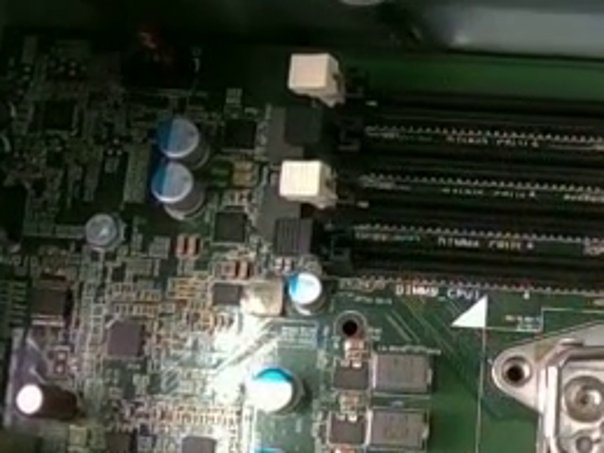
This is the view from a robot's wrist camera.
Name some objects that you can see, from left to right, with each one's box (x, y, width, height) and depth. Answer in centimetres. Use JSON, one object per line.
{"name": "blue silver capacitor", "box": [149, 161, 59, 58], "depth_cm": 17.3}
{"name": "blue silver capacitor", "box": [156, 114, 54, 56], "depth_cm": 17.5}
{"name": "blue silver capacitor", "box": [245, 367, 56, 46], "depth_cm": 16.8}
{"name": "blue silver capacitor", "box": [285, 271, 44, 44], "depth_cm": 17.0}

